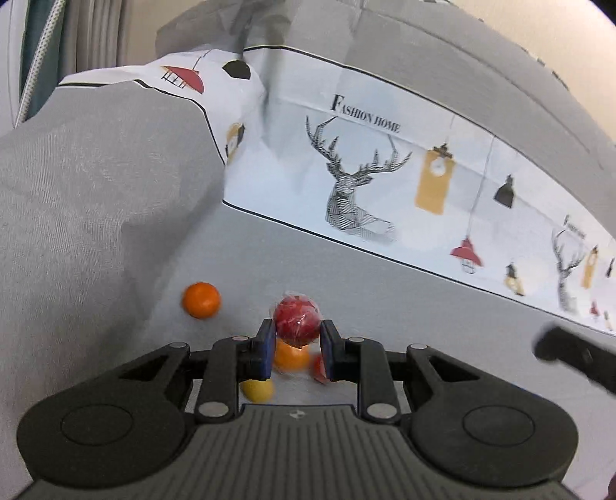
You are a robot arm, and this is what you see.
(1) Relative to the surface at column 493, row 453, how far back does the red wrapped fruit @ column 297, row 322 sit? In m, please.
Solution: 0.105
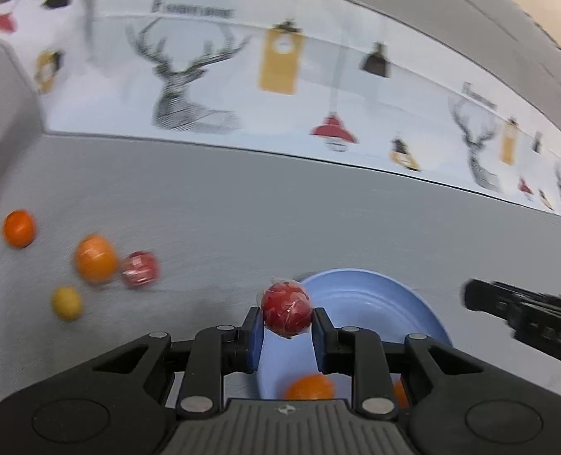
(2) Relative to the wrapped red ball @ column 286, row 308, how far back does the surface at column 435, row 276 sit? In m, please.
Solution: 0.214
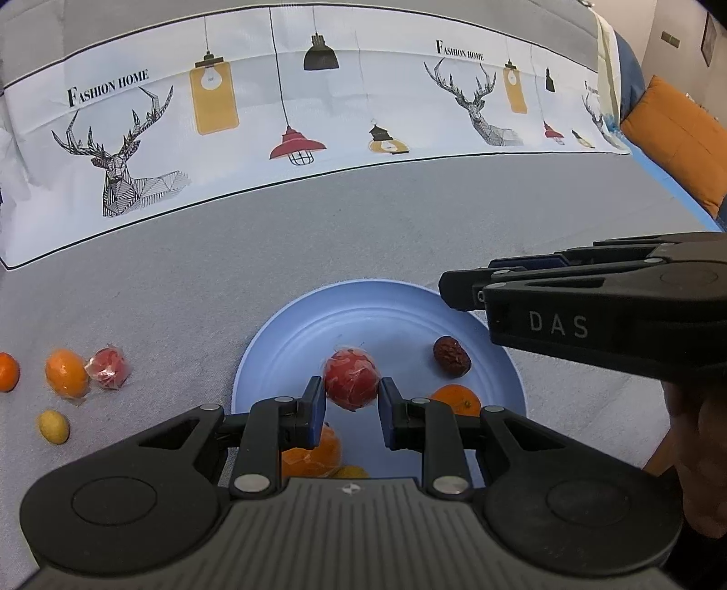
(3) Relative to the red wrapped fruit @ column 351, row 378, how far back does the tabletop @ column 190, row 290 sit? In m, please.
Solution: 0.139
